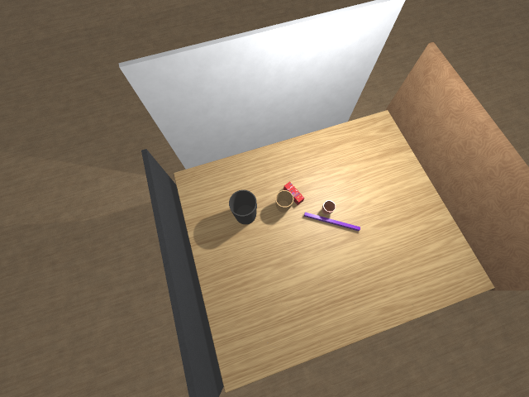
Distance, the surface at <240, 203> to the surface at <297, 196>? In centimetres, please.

24 cm

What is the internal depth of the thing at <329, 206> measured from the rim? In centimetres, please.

6 cm

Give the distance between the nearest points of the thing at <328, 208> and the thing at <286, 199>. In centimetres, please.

12 cm

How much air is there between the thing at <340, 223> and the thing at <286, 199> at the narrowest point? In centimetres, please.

6 cm

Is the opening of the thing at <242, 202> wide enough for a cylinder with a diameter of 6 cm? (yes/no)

yes

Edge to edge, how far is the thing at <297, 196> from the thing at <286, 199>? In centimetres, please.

2 cm

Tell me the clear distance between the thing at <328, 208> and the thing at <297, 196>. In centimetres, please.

8 cm

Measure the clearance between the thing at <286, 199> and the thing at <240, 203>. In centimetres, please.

8 cm

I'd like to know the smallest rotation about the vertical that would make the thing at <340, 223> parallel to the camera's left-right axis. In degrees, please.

16 deg

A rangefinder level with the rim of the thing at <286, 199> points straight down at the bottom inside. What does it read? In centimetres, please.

9 cm

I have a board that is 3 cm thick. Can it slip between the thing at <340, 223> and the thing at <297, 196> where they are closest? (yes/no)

yes

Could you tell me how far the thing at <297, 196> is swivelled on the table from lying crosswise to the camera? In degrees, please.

52 deg

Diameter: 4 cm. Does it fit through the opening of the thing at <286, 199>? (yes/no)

yes

